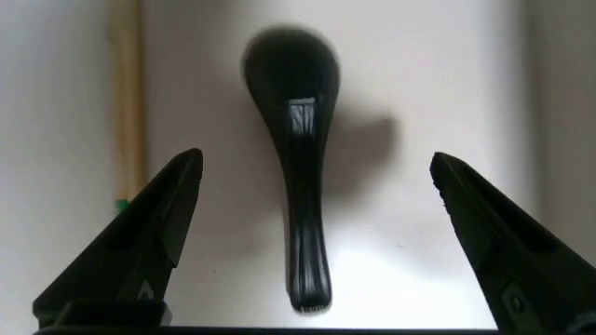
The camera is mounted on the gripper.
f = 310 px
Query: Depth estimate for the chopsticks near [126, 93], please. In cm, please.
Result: 15.9 centimetres
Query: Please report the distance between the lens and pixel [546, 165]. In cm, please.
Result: 17.0 centimetres
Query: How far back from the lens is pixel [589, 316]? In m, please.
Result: 0.062 metres
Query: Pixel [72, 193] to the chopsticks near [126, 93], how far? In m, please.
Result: 0.062 metres
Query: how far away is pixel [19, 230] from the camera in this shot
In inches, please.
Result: 6.3 inches
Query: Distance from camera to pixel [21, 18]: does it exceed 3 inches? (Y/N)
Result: Y
